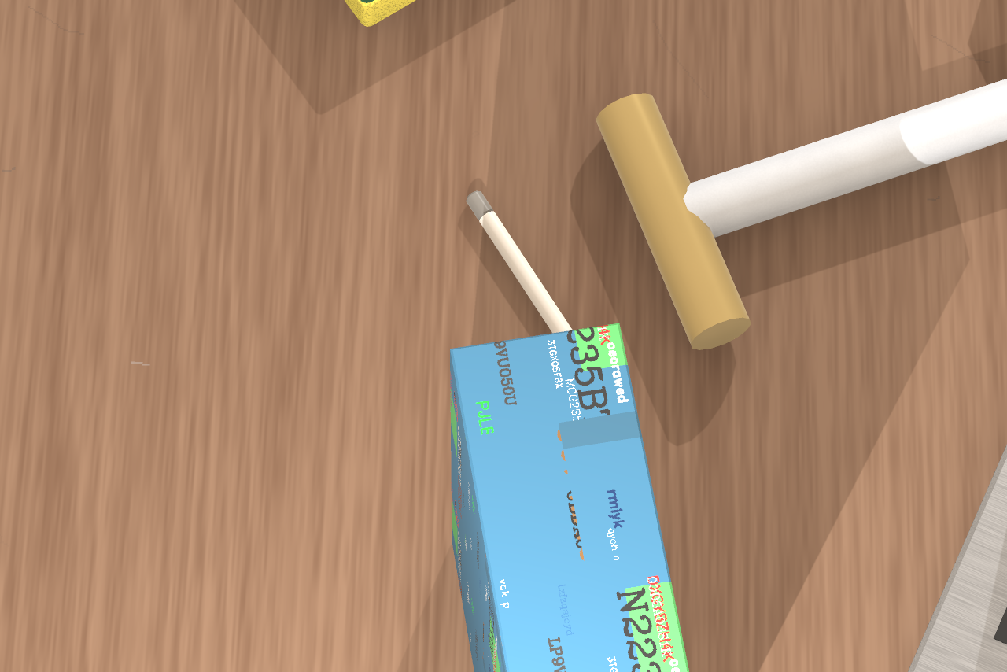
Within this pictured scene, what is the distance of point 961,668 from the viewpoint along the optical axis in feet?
3.846

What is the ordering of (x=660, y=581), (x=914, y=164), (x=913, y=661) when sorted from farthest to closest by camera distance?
(x=914, y=164)
(x=913, y=661)
(x=660, y=581)

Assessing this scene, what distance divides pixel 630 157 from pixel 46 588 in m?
0.300

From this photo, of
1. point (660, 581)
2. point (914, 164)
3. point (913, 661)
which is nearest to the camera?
point (660, 581)

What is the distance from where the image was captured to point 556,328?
123.2 centimetres

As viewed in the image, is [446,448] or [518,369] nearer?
[518,369]

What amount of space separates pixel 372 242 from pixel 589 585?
31.1 cm

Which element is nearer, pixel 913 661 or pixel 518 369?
pixel 518 369

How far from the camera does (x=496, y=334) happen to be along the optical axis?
123.8cm

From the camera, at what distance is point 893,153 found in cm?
124.7

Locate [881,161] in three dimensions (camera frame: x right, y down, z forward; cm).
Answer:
(15.9, -7.3, 124.6)

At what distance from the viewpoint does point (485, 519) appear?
3.240ft

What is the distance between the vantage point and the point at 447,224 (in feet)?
4.124

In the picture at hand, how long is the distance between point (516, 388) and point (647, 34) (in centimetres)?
32.9

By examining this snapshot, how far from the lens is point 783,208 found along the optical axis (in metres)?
1.244

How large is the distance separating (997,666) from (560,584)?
0.267 m

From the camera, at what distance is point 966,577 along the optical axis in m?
1.187

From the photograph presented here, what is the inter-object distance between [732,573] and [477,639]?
133 millimetres

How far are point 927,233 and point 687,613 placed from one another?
0.199m

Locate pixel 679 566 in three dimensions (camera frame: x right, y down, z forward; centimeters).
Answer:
(7.1, 9.4, 120.0)

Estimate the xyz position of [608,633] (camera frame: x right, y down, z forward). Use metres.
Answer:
(0.035, 0.098, 0.973)

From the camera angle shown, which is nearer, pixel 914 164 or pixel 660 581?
pixel 660 581

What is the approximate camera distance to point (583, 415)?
1002mm
